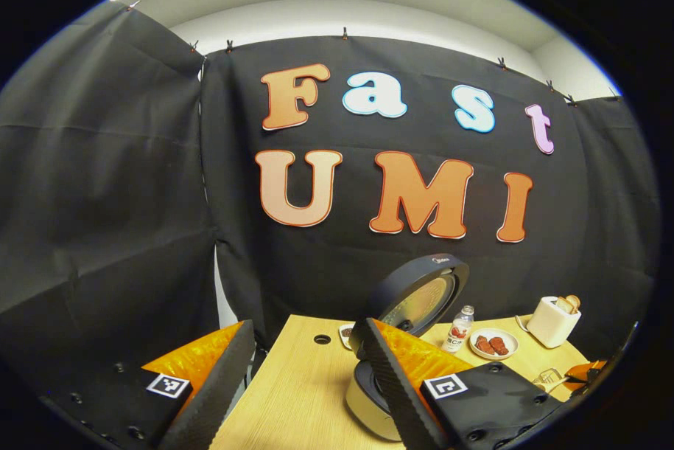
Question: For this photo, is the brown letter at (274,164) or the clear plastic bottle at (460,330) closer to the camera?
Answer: The clear plastic bottle

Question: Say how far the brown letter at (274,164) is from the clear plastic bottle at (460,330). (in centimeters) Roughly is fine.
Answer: ~91 centimetres

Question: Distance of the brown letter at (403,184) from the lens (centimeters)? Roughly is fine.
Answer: ~74 centimetres

